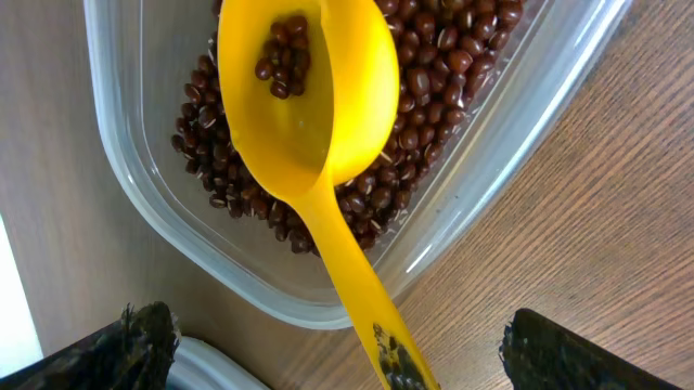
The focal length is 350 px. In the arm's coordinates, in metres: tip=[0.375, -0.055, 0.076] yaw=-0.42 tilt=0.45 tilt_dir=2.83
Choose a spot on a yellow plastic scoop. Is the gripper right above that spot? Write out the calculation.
Yellow plastic scoop: at (307, 120)
Where the gripper would land: (348, 314)
Offset right in the image ≈ -0.033 m
Offset up in the image ≈ 0.042 m
Image right, in the arm's axes = (cos(yaw), sin(yaw)) = (cos(-0.42), sin(-0.42)) = (0.913, -0.408)
Image up, in the arm's axes = (-sin(yaw), cos(yaw)) = (0.408, 0.913)
Move = offset right × image right + offset up × image up = -0.033 × (0.913, -0.408) + 0.042 × (0.408, 0.913) = (-0.013, 0.052) m
Goal = tip + move = (0.375, -0.055) + (-0.013, 0.052) = (0.362, -0.003) m
Length of the move = √((-0.013)² + 0.052²) = 0.054 m
Lined up (within 0.02 m)? 0.054 ≥ 0.02, so no
